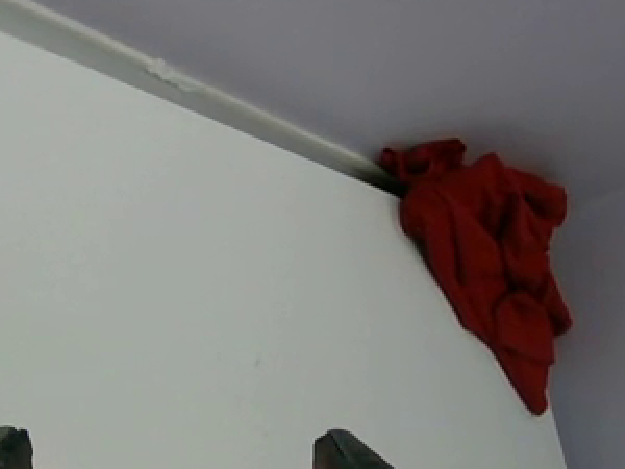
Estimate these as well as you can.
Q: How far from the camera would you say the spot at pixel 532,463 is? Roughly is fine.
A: 80 cm.
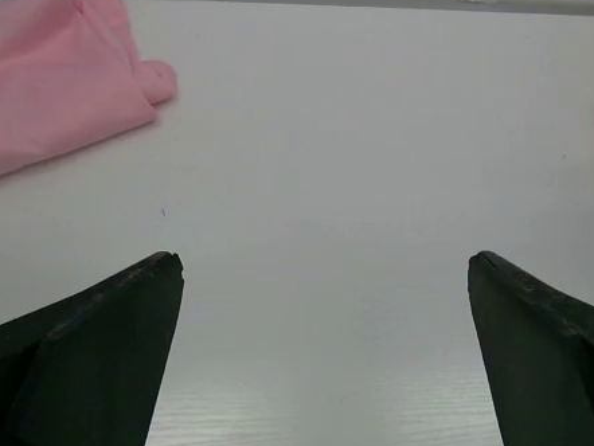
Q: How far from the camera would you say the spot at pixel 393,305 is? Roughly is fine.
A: 40 cm.
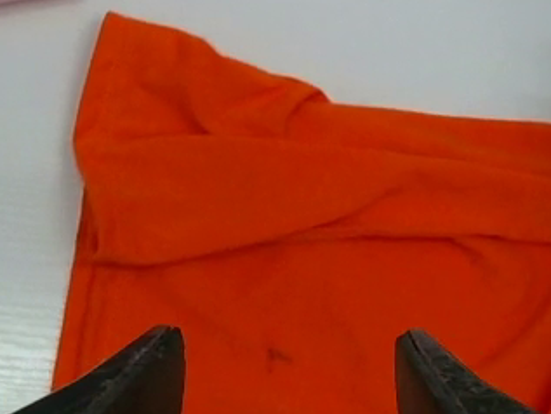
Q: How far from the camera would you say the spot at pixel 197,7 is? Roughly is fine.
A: 39 cm.
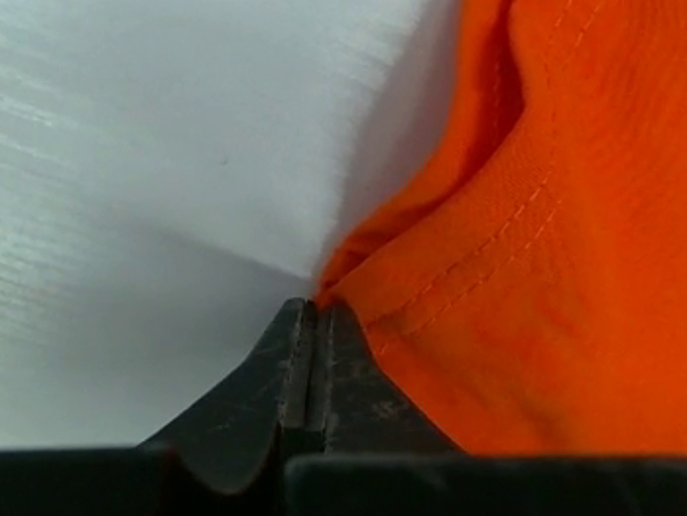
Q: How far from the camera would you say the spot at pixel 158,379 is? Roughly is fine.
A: 15 cm.
